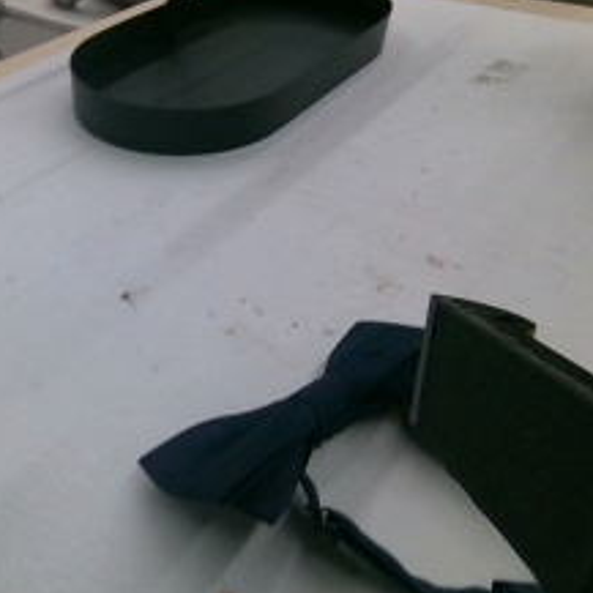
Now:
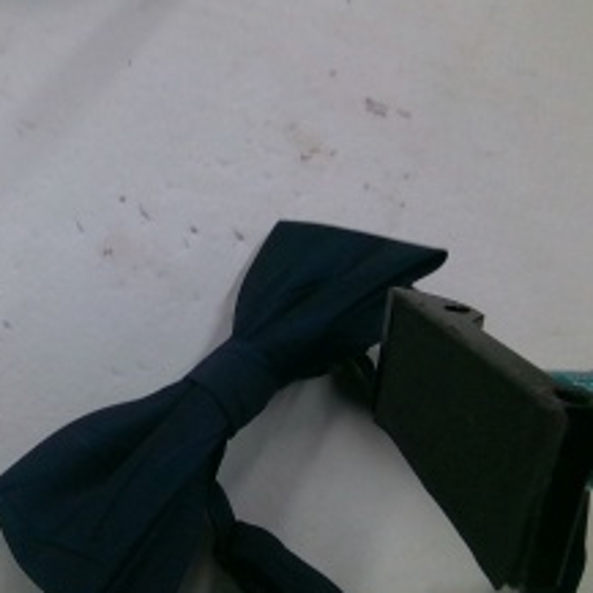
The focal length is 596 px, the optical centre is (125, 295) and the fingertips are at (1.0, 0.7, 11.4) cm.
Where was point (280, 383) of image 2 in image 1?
[356, 412]
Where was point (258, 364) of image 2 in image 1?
[340, 388]
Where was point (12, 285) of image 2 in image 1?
[160, 345]
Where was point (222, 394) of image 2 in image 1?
[316, 403]
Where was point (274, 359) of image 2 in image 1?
[352, 387]
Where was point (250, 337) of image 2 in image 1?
[335, 372]
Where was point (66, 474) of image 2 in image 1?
[200, 445]
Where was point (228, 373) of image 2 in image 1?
[320, 391]
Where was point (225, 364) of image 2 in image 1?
[318, 385]
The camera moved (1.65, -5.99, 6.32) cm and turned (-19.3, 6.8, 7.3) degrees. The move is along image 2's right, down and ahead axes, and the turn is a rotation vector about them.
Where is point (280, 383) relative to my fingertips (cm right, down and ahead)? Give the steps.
In image 1: (356, 412)
Lens distortion: small
With the camera's turn undone = (356, 412) rotated by (19.3, -6.8, -7.3) degrees = (277, 184)
Shift in y = 184 - 383 = -199 px
Pixels from centre = 184 - 295 = -111 px
Depth = (focal length * move down - pixels from centre * move ahead) / shift = (596 * (-5.99) - (-111) * 6.32) / (-199) = (-3570.04 - (-701.52)) / (-199) = -2868.52 / (-199) = 14.4 cm
Right of the camera = (x - centre x) * depth / focal length = (280 - 125) * 14.4 / 596 = 3.7 cm
Down from the camera = (y - centre y) * depth / focal length = (383 - 295) * 14.4 / 596 = 2.1 cm
From the fingertips = (right, down, depth) - fingertips = (3.7, 2.1, 14.4) - (1.0, 0.7, 11.4) = (2.7, 1.4, 3.0) cm
Would closing now pinch that exact spot? no
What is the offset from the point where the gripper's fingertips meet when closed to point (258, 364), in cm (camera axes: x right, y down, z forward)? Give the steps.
In image 1: (340, 388)
Lens distortion: small
With the camera's turn undone = (340, 388) rotated by (19.3, -6.8, -7.3) degrees = (262, 163)
Shift in y = 163 - 364 = -201 px
Pixels from centre = 163 - 295 = -132 px
Depth = (focal length * move down - pixels from centre * move ahead) / shift = (596 * (-5.99) - (-132) * 6.32) / (-201) = (-3570.04 - (-834.24)) / (-201) = -2735.8 / (-201) = 13.6 cm
Right of the camera = (x - centre x) * depth / focal length = (258 - 125) * 13.6 / 596 = 3.0 cm
Down from the camera = (y - centre y) * depth / focal length = (364 - 295) * 13.6 / 596 = 1.6 cm
From the fingertips = (right, down, depth) - fingertips = (3.0, 1.6, 13.6) - (1.0, 0.7, 11.4) = (2.0, 0.9, 2.2) cm
Would closing now pinch that exact spot? no
